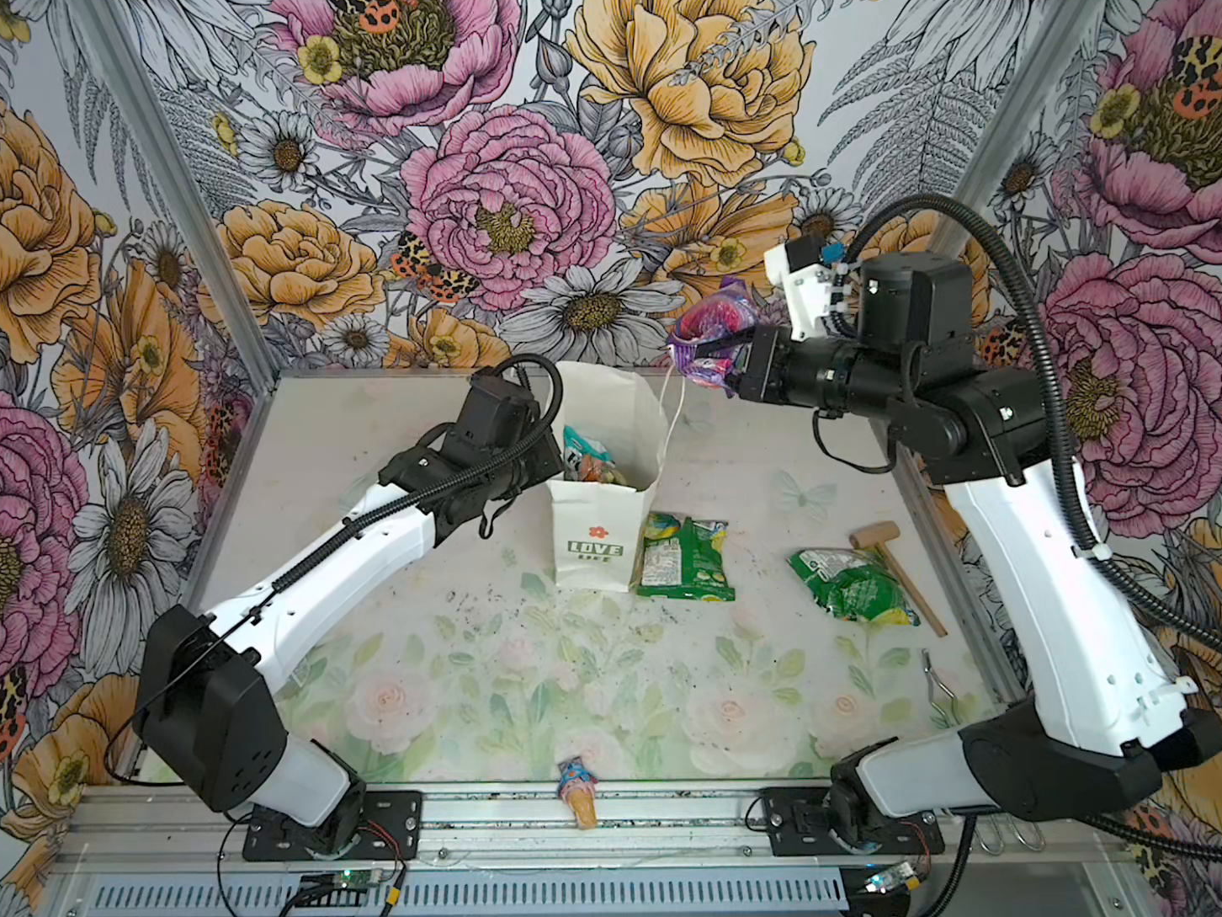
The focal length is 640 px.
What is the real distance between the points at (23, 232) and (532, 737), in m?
0.829
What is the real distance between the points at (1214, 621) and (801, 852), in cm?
49.0
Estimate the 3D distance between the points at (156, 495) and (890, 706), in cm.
106.7
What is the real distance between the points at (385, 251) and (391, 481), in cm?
63.1
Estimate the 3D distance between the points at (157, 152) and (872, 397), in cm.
97.2
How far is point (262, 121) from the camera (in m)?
0.907
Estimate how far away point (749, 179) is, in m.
0.986
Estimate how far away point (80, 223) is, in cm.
78.1
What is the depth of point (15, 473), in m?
0.683
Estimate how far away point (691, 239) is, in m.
1.061
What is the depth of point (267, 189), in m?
0.988
